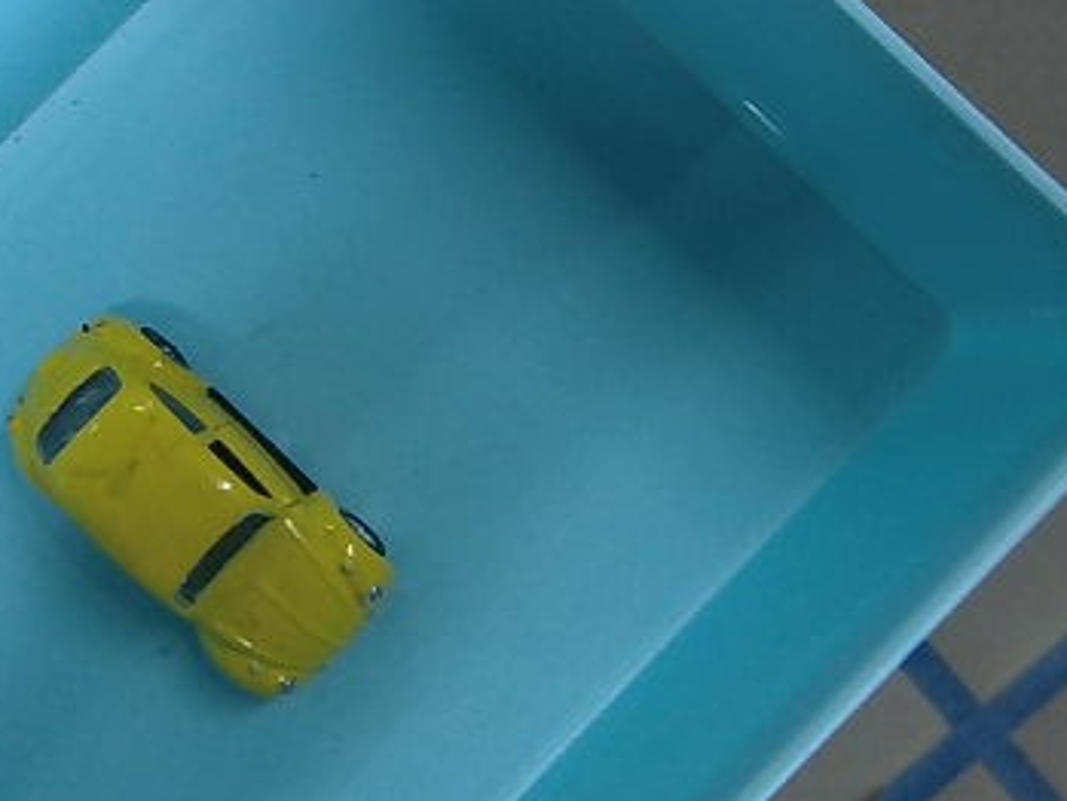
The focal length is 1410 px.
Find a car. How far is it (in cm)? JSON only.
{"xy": [200, 505], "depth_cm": 33.9}
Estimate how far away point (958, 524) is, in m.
0.291
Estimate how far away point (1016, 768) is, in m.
0.372
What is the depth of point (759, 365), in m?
0.377
